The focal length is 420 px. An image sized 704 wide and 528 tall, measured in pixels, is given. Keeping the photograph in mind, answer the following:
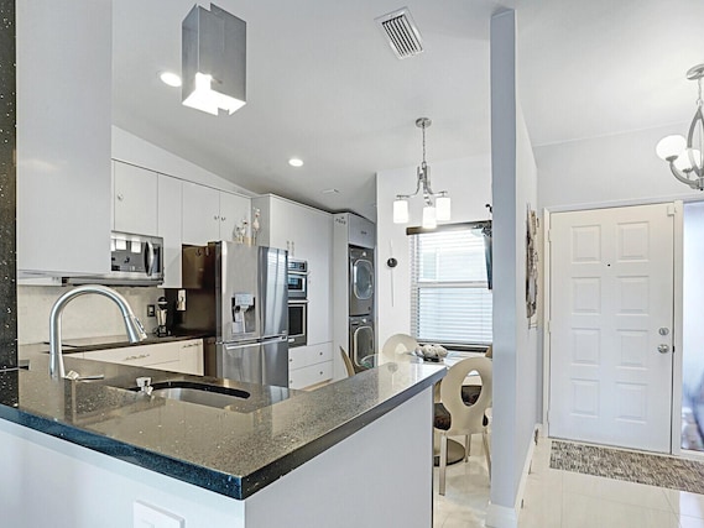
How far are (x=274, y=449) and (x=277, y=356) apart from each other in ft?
13.1

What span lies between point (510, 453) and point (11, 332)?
2.20m

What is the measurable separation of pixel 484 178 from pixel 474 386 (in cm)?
200

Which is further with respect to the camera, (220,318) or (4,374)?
(220,318)

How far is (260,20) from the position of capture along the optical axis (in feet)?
7.88

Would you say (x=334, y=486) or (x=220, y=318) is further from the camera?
(x=220, y=318)

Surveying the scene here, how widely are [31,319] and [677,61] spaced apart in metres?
4.95

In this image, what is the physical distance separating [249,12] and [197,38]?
4.58ft

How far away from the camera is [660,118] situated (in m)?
3.18

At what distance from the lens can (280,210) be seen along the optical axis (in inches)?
198

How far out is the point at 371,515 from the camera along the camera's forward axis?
0.96 m

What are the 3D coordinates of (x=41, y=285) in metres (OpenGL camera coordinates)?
(-2.50, -0.17, -3.42)

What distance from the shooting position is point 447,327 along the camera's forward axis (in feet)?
13.5

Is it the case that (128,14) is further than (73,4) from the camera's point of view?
Yes

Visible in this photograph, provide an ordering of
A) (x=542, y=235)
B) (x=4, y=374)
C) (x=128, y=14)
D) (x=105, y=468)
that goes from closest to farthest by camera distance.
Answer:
(x=105, y=468), (x=4, y=374), (x=128, y=14), (x=542, y=235)

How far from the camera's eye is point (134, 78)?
127 inches

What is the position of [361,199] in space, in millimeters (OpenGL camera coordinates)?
(133, 838, -5405)

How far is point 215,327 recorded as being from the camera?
3876 mm

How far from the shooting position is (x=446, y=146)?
12.6ft

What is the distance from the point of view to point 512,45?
2.14 metres

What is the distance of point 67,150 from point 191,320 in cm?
303

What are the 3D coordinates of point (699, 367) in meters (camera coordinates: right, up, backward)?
(2.80, -0.83, -3.26)

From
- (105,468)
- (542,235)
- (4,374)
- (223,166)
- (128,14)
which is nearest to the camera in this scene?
(105,468)
